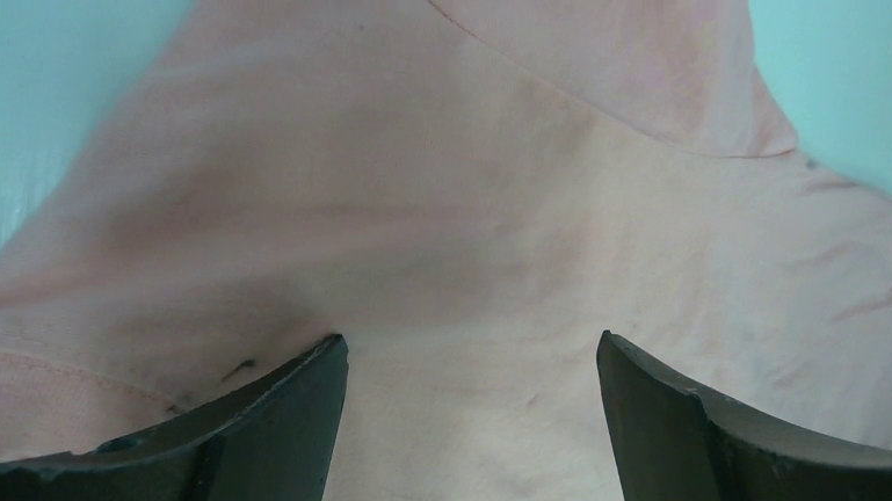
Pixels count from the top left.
If we only count the gripper's forward direction, how far is the cloth at pixel 461,180 from the fingertips in m? The approach depth from the fingertips to the cloth at pixel 461,180 is about 0.04 meters.
